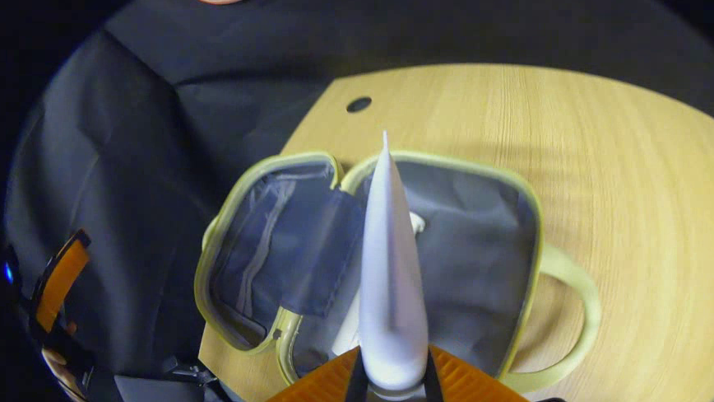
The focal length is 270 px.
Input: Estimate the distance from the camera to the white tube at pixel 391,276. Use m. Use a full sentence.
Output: The camera is separated from the white tube at pixel 391,276 by 0.108 m.
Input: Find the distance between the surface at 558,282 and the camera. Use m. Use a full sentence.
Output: The distance between the lens and the surface at 558,282 is 0.213 m.
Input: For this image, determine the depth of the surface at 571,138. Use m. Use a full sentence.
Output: The picture puts the surface at 571,138 at a depth of 0.283 m.
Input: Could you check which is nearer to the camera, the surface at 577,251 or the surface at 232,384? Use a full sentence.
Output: In this photo, of the surface at 577,251 and the surface at 232,384, the one closer to the camera is the surface at 577,251.
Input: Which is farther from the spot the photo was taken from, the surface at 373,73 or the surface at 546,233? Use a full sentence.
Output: Of the surface at 373,73 and the surface at 546,233, the one with the larger depth is the surface at 373,73.
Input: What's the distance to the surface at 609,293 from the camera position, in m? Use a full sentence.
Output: From where the picture was taken, the surface at 609,293 is about 0.167 m away.
